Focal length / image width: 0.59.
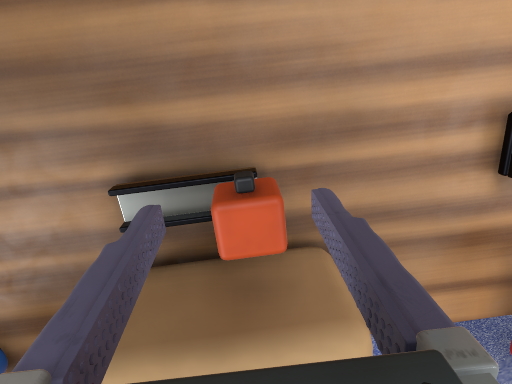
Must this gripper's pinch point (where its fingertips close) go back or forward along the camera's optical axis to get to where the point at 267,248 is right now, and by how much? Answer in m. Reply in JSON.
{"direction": "forward", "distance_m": 0.047}

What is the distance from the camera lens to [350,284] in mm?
112

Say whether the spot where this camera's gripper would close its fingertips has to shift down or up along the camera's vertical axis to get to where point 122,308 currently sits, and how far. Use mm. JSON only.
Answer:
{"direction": "down", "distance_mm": 30}

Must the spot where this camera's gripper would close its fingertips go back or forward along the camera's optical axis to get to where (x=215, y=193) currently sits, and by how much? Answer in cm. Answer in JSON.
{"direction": "forward", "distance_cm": 5.5}

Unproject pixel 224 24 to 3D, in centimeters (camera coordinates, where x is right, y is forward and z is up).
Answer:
(-2.5, 24.2, 13.2)

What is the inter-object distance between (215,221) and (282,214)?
0.045 metres

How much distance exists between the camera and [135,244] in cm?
12.6

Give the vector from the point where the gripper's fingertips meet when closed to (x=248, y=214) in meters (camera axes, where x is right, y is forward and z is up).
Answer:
(0.005, 0.037, -0.005)

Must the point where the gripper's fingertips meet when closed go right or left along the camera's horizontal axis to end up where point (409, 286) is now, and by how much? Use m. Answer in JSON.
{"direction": "right", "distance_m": 0.055}

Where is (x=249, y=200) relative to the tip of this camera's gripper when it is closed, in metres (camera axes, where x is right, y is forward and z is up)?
(0.006, 0.036, 0.004)

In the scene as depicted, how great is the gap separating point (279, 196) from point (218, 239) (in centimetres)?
5.2

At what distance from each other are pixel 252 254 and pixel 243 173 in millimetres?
57

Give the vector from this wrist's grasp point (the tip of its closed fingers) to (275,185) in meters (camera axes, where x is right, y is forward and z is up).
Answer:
(0.024, 0.056, 0.015)

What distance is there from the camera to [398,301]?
0.275ft

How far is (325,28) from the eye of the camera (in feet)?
0.812

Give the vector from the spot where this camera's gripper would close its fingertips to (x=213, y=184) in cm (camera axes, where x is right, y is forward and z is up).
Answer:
(-2.9, 11.3, 1.7)

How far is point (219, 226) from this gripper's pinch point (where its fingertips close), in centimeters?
4.4

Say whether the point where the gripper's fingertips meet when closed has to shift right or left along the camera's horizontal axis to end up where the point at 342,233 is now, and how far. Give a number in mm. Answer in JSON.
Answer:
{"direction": "right", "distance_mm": 44}

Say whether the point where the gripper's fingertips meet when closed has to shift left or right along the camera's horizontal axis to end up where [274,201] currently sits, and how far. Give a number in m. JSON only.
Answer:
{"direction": "right", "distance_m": 0.022}

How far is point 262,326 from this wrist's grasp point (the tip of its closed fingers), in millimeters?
97
